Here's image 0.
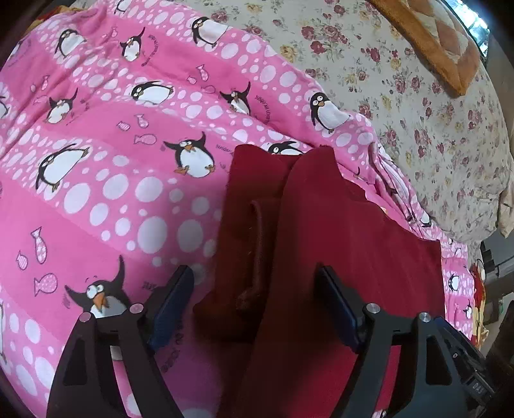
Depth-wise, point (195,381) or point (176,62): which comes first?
Going with point (195,381).
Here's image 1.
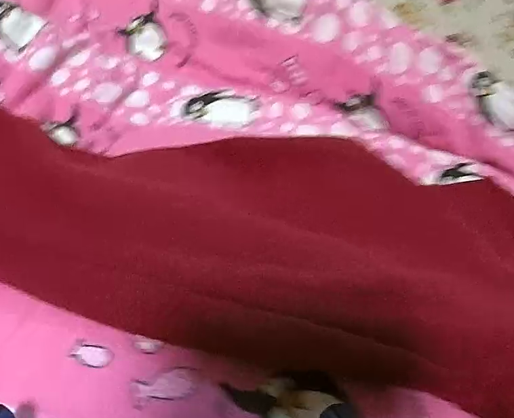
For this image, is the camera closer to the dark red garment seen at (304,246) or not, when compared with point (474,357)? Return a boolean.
false
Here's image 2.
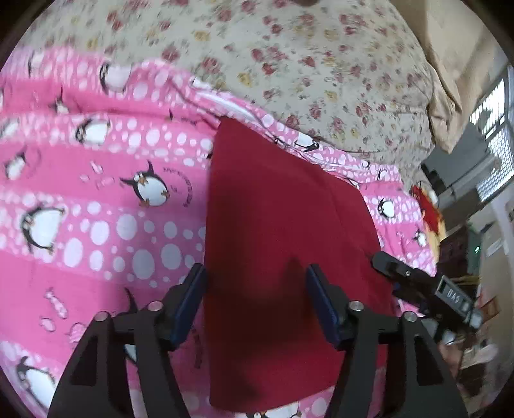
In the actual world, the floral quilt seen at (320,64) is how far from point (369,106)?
Around 172 mm.
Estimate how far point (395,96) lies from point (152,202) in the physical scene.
Roughly 598 mm in a straight line.
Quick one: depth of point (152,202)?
Depth: 165 mm.
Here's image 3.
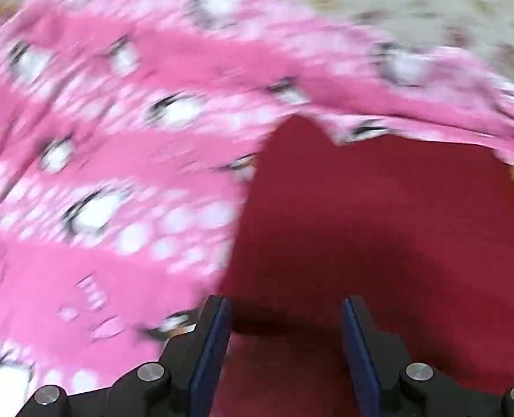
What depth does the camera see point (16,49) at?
Around 289 mm.
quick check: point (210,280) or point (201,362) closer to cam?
Should be point (201,362).
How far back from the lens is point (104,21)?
It's roughly 338 mm from the lens.
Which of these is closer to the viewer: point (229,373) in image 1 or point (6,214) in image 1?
I'd say point (229,373) in image 1.
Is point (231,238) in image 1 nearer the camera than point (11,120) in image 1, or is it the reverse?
Point (231,238) in image 1, it seems.
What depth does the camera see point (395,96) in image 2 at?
Maybe 363 mm.
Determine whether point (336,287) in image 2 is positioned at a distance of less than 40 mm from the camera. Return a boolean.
false
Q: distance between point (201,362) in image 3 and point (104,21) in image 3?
The distance is about 391 mm.
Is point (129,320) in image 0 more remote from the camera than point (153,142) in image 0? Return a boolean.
false
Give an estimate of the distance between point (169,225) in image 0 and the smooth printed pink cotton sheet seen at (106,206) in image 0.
47 mm or so.
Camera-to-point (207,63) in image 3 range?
Depth: 337 mm.
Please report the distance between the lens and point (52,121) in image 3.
It's 302 mm away.
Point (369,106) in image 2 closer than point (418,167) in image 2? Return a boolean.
true
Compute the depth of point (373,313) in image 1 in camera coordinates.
The camera is 135 mm from point (373,313) in image 1.
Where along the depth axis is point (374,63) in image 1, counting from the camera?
About 305 mm.
